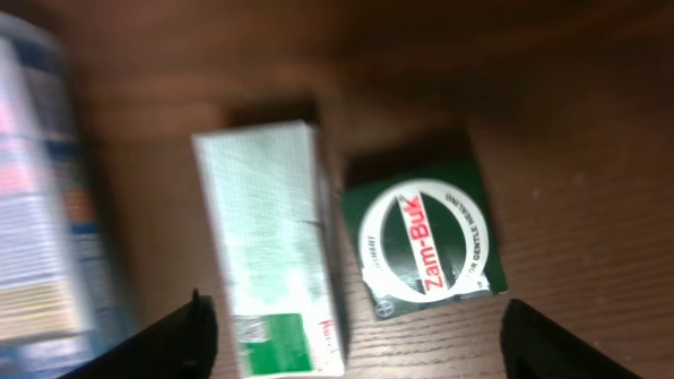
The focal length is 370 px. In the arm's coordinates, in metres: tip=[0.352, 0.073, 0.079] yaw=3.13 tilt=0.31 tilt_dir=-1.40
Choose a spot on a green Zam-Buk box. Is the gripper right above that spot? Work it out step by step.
Green Zam-Buk box: at (415, 213)
Going straight down, the gripper lands at: (367, 251)
Offset right in the picture ≈ 0.020 m
Offset up in the picture ≈ 0.018 m
Picture right, in the arm's axes = (cos(yaw), sin(yaw)) = (cos(3.13), sin(3.13)) = (-1.000, 0.012)
Picture up, in the arm's axes = (-sin(yaw), cos(yaw)) = (-0.012, -1.000)
Move = offset right × picture right + offset up × picture up = 0.020 × (-1.000, 0.012) + 0.018 × (-0.012, -1.000) = (-0.020, -0.018) m
Target = tip + move = (0.352, 0.073) + (-0.020, -0.018) = (0.332, 0.055) m
Length of the move = √((-0.020)² + (-0.018)²) = 0.027 m
Lined up (within 0.02 m)? 0.027 ≥ 0.02, so no
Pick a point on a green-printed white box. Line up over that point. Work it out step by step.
Green-printed white box: at (260, 170)
Going straight down, the gripper lands at: (367, 251)
Offset right in the picture ≈ -0.047 m
Offset up in the picture ≈ 0.036 m
Picture right, in the arm's axes = (cos(yaw), sin(yaw)) = (cos(3.13), sin(3.13)) = (-1.000, 0.012)
Picture up, in the arm's axes = (-sin(yaw), cos(yaw)) = (-0.012, -1.000)
Move = offset right × picture right + offset up × picture up = -0.047 × (-1.000, 0.012) + 0.036 × (-0.012, -1.000) = (0.047, -0.037) m
Target = tip + move = (0.352, 0.073) + (0.047, -0.037) = (0.399, 0.036) m
Length of the move = √(0.047² + (-0.037)²) = 0.060 m
Lined up before moving (within 0.02 m)? 0.060 ≥ 0.02, so no
